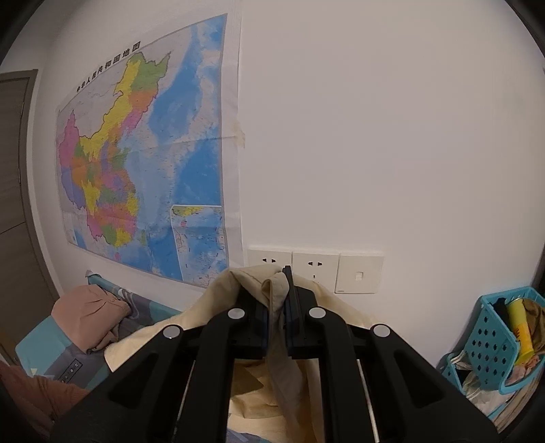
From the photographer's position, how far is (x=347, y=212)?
324 mm

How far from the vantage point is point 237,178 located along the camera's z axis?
1.141 ft

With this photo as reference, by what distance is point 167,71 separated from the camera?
310 mm

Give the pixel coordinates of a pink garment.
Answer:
(92, 314)

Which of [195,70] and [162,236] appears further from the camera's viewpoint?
[162,236]

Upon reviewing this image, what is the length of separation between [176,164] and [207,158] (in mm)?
73

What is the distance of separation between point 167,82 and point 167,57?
2.73 inches

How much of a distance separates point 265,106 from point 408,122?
9.28 inches

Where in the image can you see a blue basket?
(501, 341)

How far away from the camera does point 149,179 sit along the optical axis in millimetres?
389

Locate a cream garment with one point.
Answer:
[278, 296]

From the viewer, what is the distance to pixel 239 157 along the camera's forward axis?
1.101 feet

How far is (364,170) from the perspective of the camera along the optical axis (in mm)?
300

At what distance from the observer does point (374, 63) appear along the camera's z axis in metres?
0.240

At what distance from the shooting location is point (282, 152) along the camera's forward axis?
32.0 cm

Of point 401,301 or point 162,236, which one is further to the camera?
point 162,236

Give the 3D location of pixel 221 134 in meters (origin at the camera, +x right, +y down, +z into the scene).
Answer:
(-0.087, -0.146, 0.328)

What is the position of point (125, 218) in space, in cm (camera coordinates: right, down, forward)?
(-38.1, -0.5, 44.4)

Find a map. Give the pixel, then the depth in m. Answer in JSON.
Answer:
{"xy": [143, 164], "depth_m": 0.381}

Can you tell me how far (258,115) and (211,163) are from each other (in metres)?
0.117

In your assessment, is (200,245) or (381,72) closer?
(381,72)
